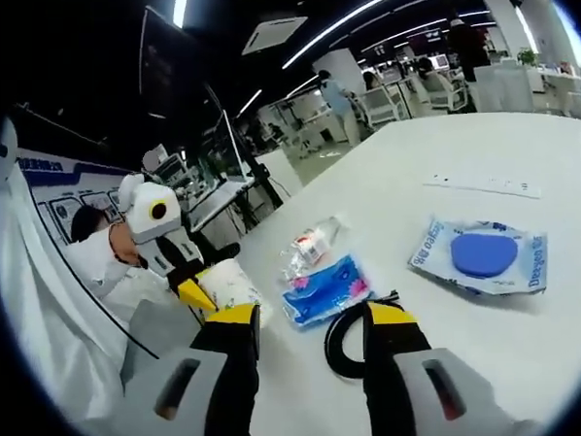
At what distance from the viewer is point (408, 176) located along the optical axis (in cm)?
45.9

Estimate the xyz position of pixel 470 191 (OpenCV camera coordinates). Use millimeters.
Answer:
(355, -50, 288)

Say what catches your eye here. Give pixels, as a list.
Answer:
- counter [529,346]

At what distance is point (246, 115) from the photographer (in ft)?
16.178

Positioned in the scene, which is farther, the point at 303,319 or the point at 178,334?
the point at 178,334

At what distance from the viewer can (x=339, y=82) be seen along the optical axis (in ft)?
9.806

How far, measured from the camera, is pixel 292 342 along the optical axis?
0.888ft

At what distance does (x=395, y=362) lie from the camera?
0.046m

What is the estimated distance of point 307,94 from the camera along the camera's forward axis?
15.524ft

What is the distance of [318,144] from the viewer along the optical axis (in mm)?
4820

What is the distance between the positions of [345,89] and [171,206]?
374.2cm

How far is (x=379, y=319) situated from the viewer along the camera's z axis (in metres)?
0.080

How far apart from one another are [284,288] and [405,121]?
989 millimetres

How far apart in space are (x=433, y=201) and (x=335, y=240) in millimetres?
223

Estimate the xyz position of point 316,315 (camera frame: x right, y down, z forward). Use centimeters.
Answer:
(3.6, 14.6, 28.2)

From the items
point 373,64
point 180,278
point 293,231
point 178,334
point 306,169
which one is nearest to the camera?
point 180,278

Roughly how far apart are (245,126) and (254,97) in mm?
842

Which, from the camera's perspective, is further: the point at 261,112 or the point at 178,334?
the point at 261,112
